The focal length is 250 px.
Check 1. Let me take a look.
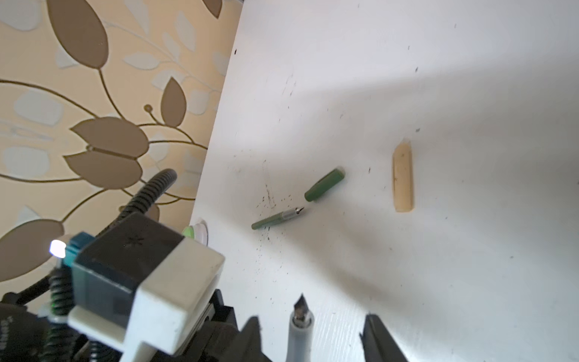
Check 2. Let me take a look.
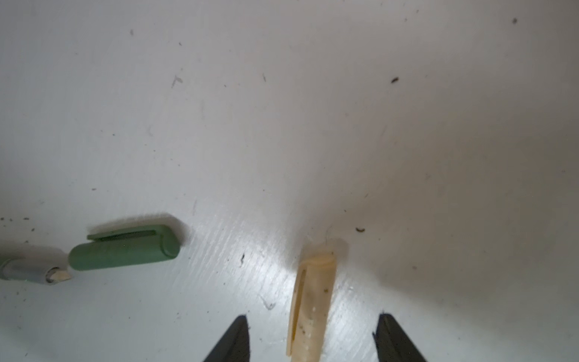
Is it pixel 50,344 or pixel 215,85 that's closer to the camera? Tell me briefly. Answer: I'd say pixel 215,85.
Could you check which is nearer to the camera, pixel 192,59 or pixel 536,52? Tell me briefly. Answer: Pixel 536,52 is closer.
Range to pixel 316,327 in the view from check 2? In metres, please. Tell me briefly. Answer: 0.108 meters from the camera.
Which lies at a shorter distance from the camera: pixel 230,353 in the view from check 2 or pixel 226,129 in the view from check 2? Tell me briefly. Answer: Looks like pixel 230,353 in the view from check 2.
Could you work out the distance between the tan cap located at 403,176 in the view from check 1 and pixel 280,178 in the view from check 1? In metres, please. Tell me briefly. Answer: 0.200 meters
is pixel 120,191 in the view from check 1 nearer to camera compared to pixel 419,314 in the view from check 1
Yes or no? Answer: No
